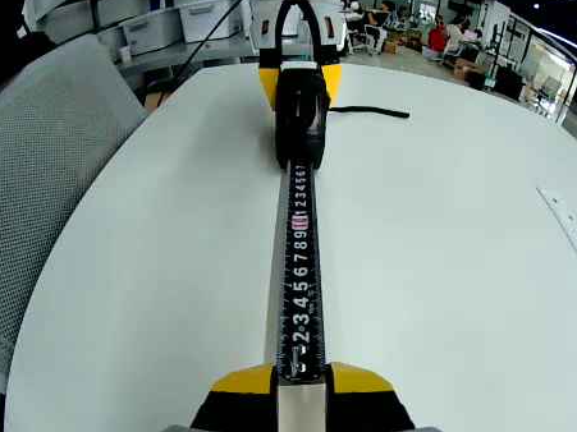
foreground pick, pixel (465,33) vs pixel (317,116): Pixel (317,116).
depth at pixel (384,283): 17cm.
farther from lens, pixel (186,243) or pixel (352,322): Pixel (186,243).
depth reading for pixel (514,220): 21cm.
pixel (225,35) depth estimate: 112cm.
measured distance pixel (514,220) to pixel (225,35): 140cm.
